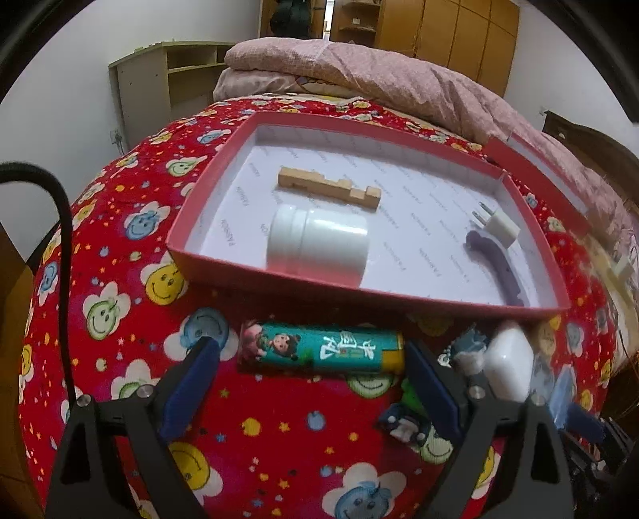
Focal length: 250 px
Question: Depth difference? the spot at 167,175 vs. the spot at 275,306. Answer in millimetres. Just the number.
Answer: 53

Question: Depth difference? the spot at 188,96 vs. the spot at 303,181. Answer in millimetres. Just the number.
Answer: 1109

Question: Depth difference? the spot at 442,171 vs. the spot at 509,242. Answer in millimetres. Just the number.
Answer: 64

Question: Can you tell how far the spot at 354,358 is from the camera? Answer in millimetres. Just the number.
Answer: 105

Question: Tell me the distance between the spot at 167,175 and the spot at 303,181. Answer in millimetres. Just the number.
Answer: 125

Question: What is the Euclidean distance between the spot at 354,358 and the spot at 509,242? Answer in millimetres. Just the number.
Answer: 161

